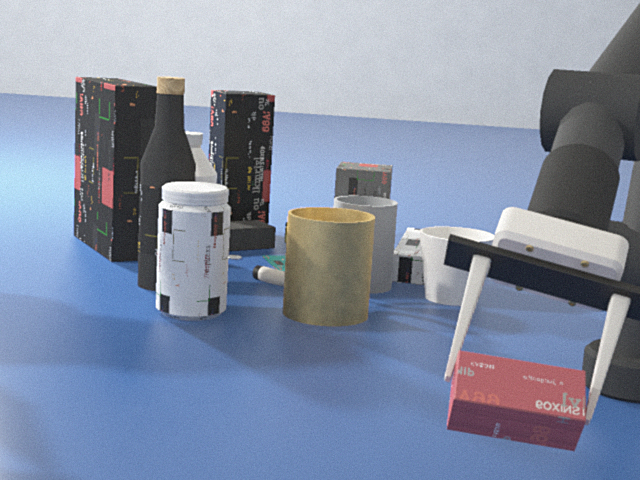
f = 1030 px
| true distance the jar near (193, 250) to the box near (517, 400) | 20.1 inches |
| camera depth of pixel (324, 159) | 95.7 inches |
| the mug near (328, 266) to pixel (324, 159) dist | 56.2 inches |
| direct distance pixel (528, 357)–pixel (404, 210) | 32.2 inches |
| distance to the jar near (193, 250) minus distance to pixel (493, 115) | -108.6 inches |
